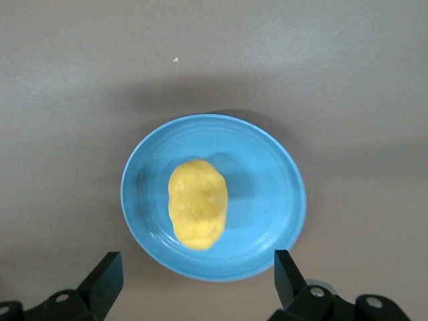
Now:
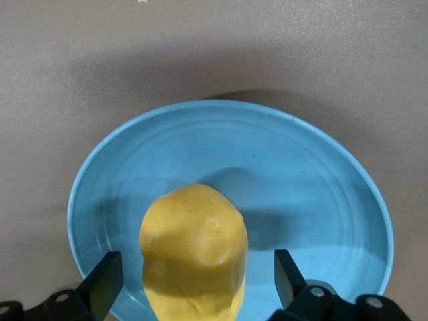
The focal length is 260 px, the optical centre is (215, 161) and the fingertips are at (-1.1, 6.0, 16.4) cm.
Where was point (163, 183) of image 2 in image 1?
[178, 161]
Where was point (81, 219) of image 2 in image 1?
[128, 181]
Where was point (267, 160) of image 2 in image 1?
[239, 148]
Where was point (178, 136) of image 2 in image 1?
[189, 133]
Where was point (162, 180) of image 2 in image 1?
[178, 159]
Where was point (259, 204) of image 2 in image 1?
[233, 173]
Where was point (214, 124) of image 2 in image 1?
[210, 127]
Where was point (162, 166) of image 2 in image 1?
[179, 151]
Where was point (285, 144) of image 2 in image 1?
[249, 139]
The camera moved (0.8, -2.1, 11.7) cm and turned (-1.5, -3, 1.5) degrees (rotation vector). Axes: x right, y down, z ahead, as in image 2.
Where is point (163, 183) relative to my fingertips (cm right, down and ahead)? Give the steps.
Match in image 1: (178, 161)
Lens distortion: small
Without the rotation = (178, 161) rotated by (1.5, 3, -1.5) degrees = (192, 155)
Disparity in x = 192 - 163 = 29 px
Pixels from centre = 192 - 215 = -23 px
Depth = (focal length * move right - pixels from centre * move ahead) / disparity = (260 * 0.8 - (-23) * 11.7) / 29 = (208 - (-269.1)) / 29 = 477.1 / 29 = 16.5 cm
Right of the camera = (x - centre x) * depth / focal length = (163 - 215) * 16.5 / 260 = -3.3 cm
Down from the camera = (y - centre y) * depth / focal length = (183 - 161) * 16.5 / 260 = 1.4 cm
Offset = (right, down, depth) - fingertips = (-3.3, 1.4, 16.5) - (-1.1, 6.0, 16.4) = (-2.2, -4.6, 0.1) cm
Between the fingers? no
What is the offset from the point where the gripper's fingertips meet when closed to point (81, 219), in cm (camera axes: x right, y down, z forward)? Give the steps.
Match in image 1: (128, 181)
Lens distortion: small
Without the rotation = (128, 181) rotated by (1.5, 3, -1.5) degrees = (143, 176)
Disparity in x = 143 - 81 = 62 px
Pixels from centre = 143 - 215 = -72 px
Depth = (focal length * move right - pixels from centre * move ahead) / disparity = (260 * 0.8 - (-72) * 11.7) / 62 = (208 - (-842.4)) / 62 = 1050.4 / 62 = 16.9 cm
Right of the camera = (x - centre x) * depth / focal length = (81 - 215) * 16.9 / 260 = -8.7 cm
Down from the camera = (y - centre y) * depth / focal length = (219 - 161) * 16.9 / 260 = 3.8 cm
Offset = (right, down, depth) - fingertips = (-8.7, 3.8, 16.9) - (-1.1, 6.0, 16.4) = (-7.6, -2.2, 0.5) cm
Between the fingers? no
